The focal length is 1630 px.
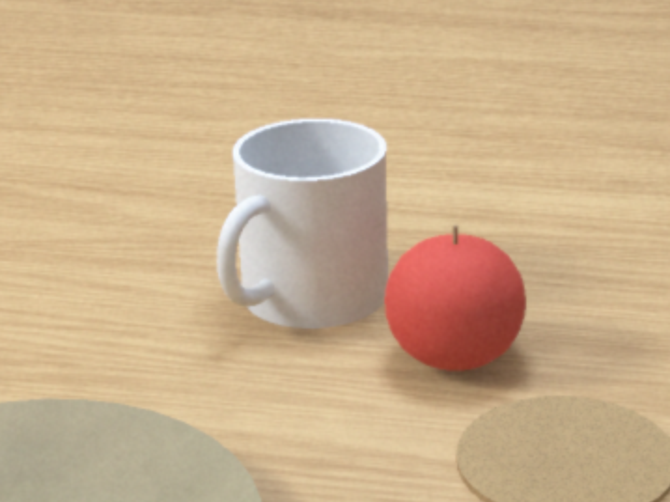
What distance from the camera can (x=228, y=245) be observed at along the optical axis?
844 mm

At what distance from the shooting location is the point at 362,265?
883 mm

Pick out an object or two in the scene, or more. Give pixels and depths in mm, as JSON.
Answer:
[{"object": "mug", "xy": [308, 224], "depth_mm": 860}, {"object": "coaster", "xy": [566, 461], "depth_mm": 760}]

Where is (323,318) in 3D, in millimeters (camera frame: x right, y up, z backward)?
(-6, -37, -886)

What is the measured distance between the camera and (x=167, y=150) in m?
1.114

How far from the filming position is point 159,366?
2.815 feet

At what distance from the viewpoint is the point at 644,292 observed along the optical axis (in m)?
0.913

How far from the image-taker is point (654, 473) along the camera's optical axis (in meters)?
0.749

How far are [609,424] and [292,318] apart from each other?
7.59 inches

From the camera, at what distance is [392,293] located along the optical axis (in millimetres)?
825

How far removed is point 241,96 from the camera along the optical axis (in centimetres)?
119.8

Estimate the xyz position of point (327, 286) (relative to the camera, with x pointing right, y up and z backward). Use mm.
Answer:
(-4, -19, -878)
